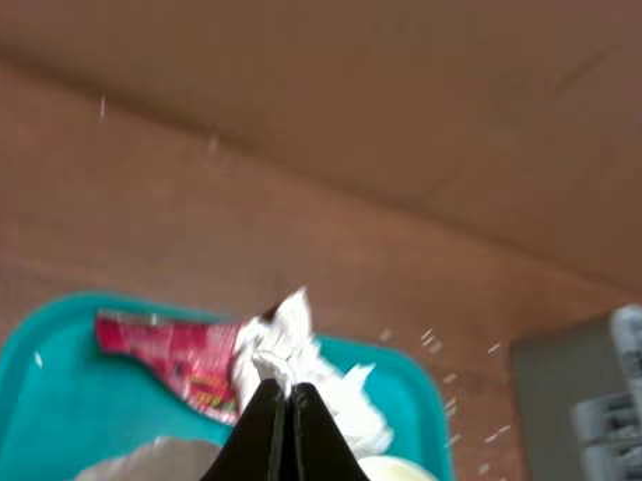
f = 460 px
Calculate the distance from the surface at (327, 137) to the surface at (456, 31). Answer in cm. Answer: 13.4 cm
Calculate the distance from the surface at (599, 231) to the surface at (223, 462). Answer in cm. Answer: 54.1 cm
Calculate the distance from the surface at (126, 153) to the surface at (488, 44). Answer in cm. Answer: 28.3 cm
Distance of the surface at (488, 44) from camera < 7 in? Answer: No
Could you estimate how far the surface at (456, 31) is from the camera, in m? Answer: 0.312 m
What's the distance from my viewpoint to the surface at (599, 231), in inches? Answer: 19.8 in
